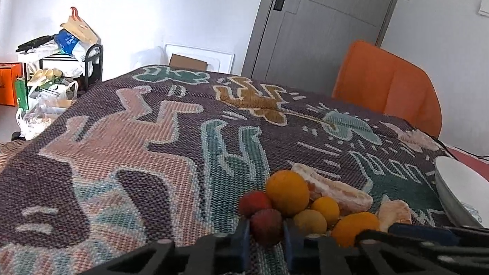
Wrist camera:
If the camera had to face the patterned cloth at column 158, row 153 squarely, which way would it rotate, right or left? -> left
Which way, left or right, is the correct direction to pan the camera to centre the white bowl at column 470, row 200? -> right
